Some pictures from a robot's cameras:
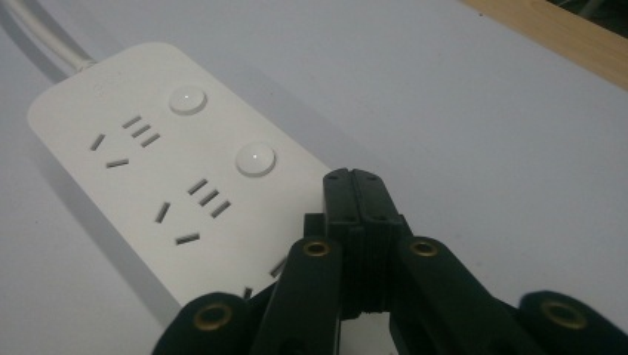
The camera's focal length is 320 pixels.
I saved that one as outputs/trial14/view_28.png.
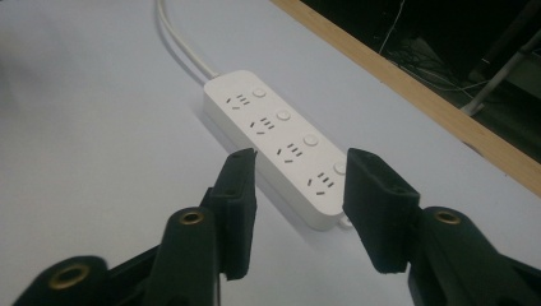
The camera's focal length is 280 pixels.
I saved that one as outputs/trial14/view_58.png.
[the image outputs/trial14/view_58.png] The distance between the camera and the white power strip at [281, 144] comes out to 26.6 cm.
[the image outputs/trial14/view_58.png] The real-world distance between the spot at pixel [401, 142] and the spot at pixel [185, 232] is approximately 33.1 cm.
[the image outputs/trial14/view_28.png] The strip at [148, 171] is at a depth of 11.3 cm.
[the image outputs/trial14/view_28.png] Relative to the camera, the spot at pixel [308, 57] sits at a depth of 19.3 cm.
